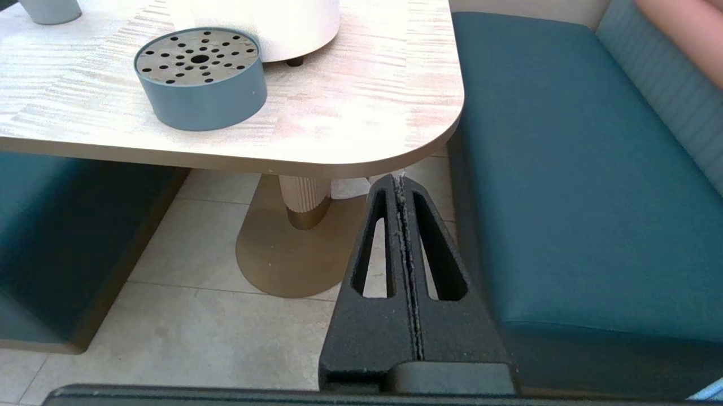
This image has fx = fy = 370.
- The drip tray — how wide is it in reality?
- 4.4 inches
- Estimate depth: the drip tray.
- 13.4 inches
